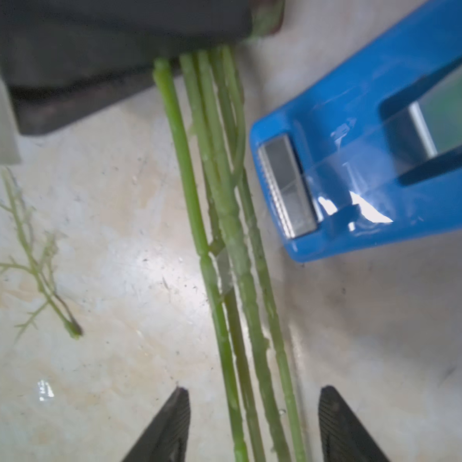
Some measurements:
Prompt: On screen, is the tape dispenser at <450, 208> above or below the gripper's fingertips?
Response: Above.

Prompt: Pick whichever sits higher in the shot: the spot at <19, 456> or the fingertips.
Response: The fingertips.

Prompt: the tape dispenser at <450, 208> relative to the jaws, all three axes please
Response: 51 millimetres to the right, then 64 millimetres up, then 2 millimetres forward.

